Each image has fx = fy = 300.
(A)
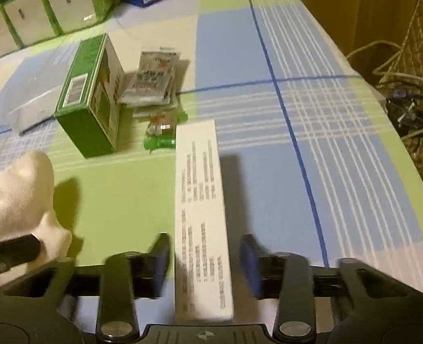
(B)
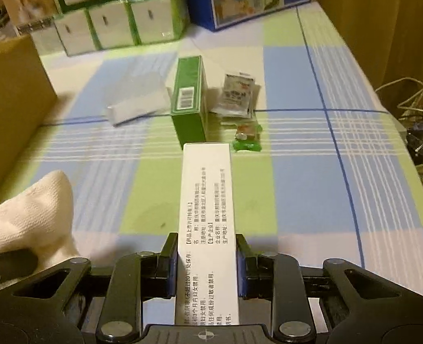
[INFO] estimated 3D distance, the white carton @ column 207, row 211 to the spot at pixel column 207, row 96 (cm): 29.8
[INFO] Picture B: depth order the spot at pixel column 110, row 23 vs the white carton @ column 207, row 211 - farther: spot at pixel column 110, row 23
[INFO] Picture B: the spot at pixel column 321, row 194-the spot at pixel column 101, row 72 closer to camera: spot at pixel column 321, row 194
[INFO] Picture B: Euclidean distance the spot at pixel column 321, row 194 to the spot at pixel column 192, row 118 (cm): 15.2
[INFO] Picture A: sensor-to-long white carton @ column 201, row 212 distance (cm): 13.7
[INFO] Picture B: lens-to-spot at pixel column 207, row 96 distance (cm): 40.5
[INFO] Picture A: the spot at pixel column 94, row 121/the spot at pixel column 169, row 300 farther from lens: spot at pixel column 94, row 121
